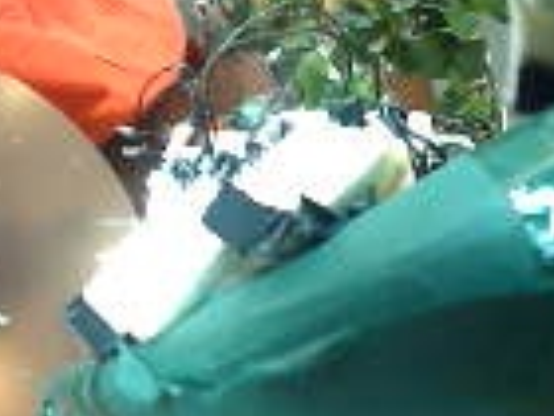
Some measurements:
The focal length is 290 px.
For this image, is point (x=413, y=45) less than 1 metre away from the camera? nope
How far back from the lens is point (x=29, y=223) in m? Tell me briefly. Around 0.39 metres.
Any idea how far point (x=49, y=354) is from point (x=29, y=223) in m? Tell me briefly. Straight line: 0.22 metres.
For this image, determine the depth of point (x=191, y=25). Measure in m. Tell me briefly. Looks like 2.75 metres.
Which is closer: point (x=148, y=69), point (x=49, y=354)? Answer in a sentence. I'd say point (x=49, y=354).
What's the depth to point (x=69, y=334) in m? Answer in a sentence. Point (x=69, y=334) sits about 0.38 metres away.
How far is it from point (x=191, y=25) over to point (x=100, y=49) in m? Tell me briefly. About 1.86 metres, straight-line.
